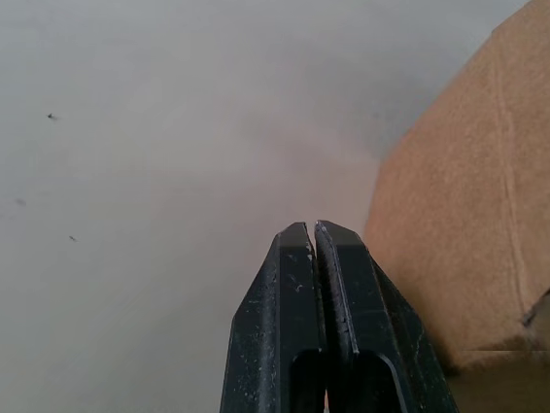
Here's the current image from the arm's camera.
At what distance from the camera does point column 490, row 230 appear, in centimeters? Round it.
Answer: The depth is 7 cm.
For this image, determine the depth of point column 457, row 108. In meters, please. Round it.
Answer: That's 0.11 m.
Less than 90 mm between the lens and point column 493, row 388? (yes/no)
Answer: yes
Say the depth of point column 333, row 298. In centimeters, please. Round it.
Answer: Roughly 7 cm.
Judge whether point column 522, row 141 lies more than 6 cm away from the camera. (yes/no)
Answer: yes
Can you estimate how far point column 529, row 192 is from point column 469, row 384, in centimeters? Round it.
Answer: Straight line: 3 cm.
